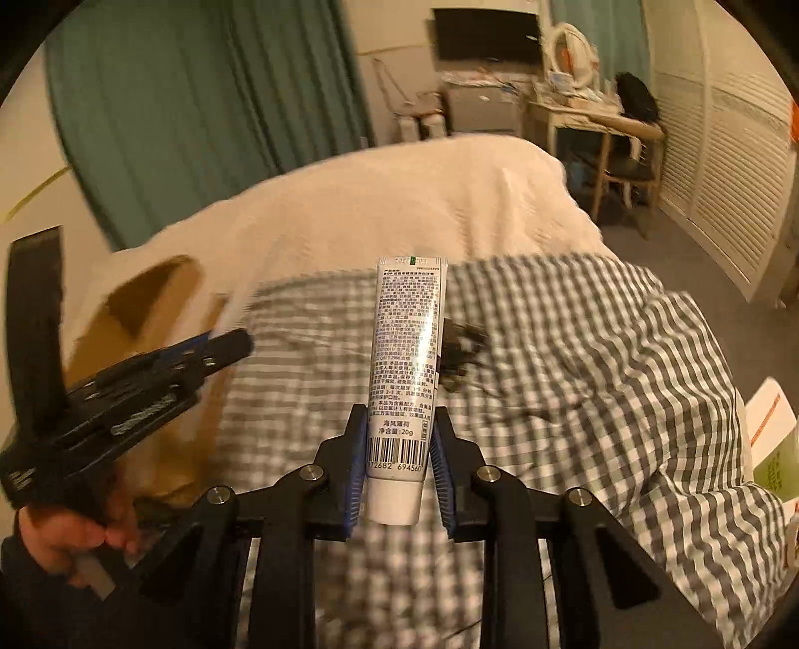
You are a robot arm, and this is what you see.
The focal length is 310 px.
The estimated width of the white tube located at x=409, y=312 is 2 centimeters.
In camera coordinates, the white tube located at x=409, y=312 has a depth of 11 centimeters.
